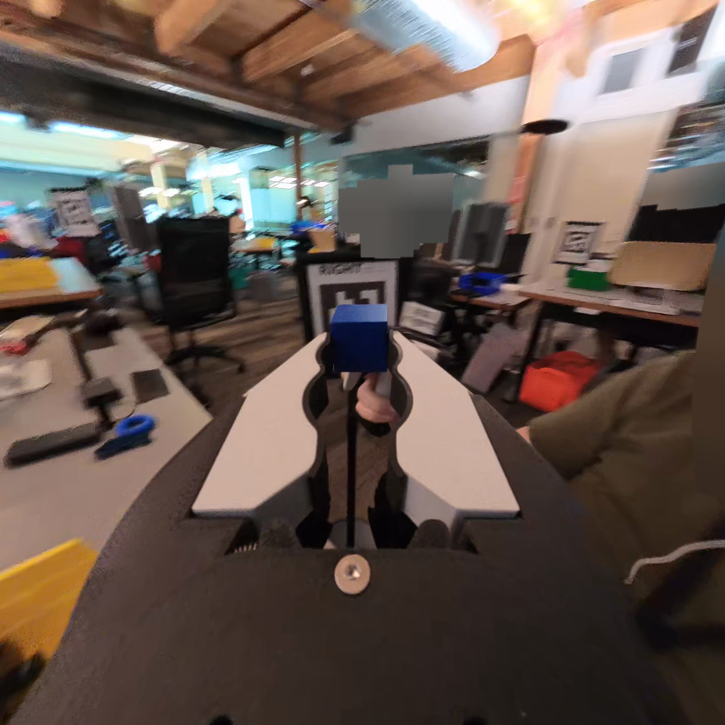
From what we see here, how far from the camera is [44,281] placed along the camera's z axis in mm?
1352

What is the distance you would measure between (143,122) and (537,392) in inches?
260.19

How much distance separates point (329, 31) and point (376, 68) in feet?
4.227

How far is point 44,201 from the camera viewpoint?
4.619 meters

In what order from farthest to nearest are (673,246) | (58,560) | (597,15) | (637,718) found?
(597,15), (673,246), (58,560), (637,718)

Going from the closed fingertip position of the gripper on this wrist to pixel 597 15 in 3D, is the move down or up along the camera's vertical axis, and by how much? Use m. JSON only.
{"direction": "up", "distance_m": 4.144}

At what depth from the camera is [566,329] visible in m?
3.223

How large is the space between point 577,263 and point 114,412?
9.563 ft

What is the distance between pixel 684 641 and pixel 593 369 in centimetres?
204.3

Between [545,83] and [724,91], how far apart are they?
1.930m

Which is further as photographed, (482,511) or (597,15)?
(597,15)

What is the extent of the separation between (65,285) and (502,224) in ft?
6.952

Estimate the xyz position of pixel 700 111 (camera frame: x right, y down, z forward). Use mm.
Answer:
(3958, -2937, 3560)

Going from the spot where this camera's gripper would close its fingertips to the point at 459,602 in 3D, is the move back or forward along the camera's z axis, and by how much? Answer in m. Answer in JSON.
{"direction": "back", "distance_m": 0.106}

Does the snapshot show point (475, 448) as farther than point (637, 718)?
Yes

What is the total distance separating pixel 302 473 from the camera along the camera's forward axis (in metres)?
0.071

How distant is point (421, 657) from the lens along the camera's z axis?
0.137 feet

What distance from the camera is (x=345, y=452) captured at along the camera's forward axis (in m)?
1.558

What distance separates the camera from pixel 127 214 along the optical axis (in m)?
1.392

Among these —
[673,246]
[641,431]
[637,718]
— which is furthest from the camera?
[673,246]

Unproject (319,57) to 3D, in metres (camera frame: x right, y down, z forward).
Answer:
(-0.668, -4.707, 4.702)

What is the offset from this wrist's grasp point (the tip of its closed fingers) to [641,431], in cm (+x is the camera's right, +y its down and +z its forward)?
(31.1, 9.1, 18.5)

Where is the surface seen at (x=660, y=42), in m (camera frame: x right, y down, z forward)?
(3.524, -3.784, 3.601)

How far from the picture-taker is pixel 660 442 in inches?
12.31

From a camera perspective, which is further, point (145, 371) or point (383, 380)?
point (145, 371)

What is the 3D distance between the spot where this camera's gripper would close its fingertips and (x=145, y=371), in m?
0.964

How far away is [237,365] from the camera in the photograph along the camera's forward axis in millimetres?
2421
